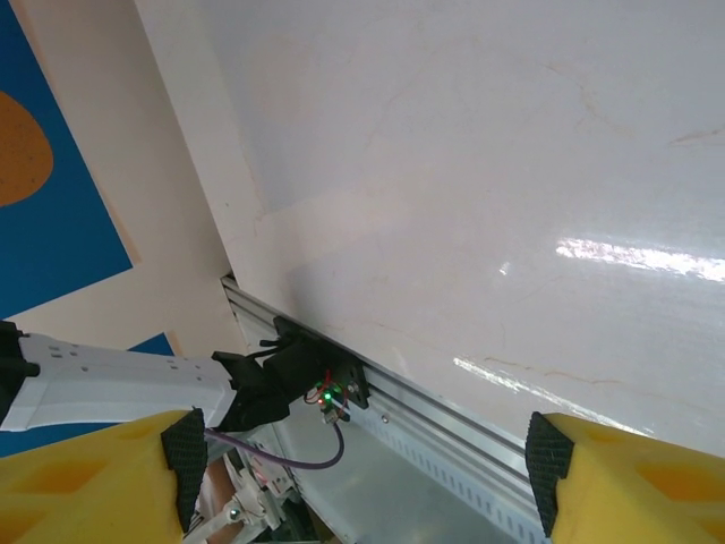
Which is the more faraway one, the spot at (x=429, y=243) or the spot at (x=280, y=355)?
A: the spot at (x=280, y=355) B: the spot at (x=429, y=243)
A

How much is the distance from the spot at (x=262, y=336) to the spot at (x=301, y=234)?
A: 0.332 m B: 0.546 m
A

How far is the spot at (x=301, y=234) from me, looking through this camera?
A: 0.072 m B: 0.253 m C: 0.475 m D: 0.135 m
C

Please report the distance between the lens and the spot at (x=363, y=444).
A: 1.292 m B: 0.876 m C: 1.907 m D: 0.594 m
D

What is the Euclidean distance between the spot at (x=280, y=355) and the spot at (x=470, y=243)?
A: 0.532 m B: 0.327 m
B

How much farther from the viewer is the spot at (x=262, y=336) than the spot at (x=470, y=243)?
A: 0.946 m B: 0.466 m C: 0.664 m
B

